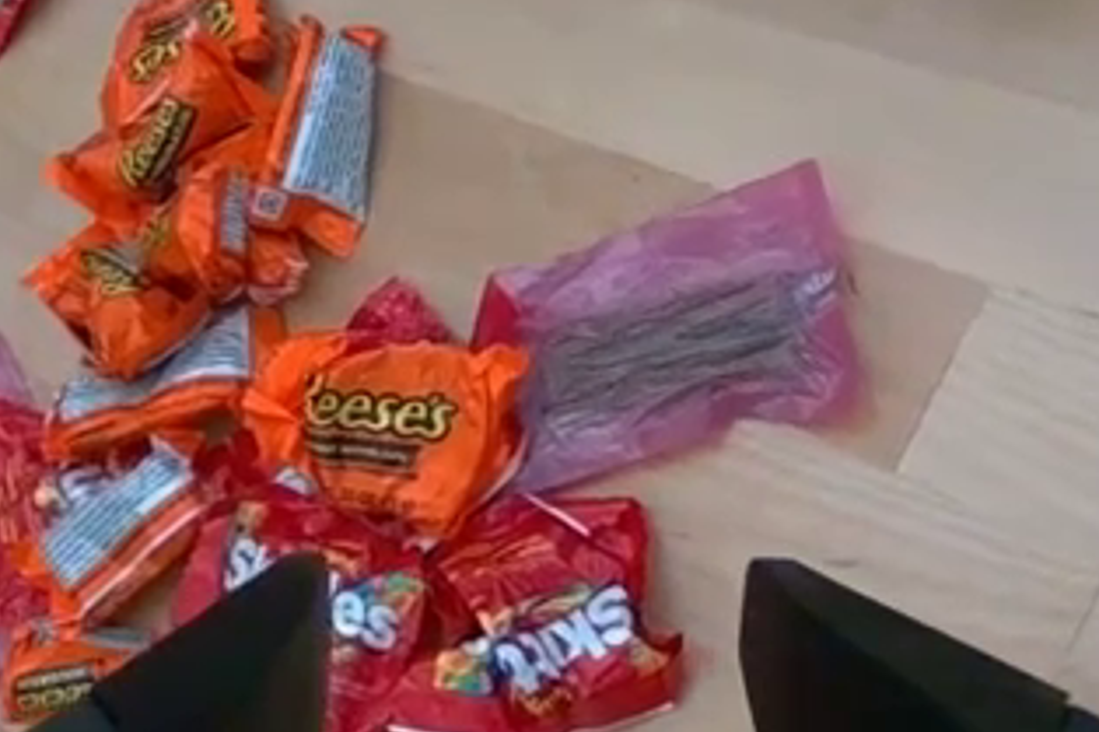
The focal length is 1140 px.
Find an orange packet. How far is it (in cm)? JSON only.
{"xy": [106, 411], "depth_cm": 33.3}
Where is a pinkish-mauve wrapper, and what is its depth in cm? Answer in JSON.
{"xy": [747, 236], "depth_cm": 27.8}
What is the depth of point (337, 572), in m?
0.282
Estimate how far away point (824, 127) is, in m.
0.283
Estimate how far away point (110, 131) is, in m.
0.363
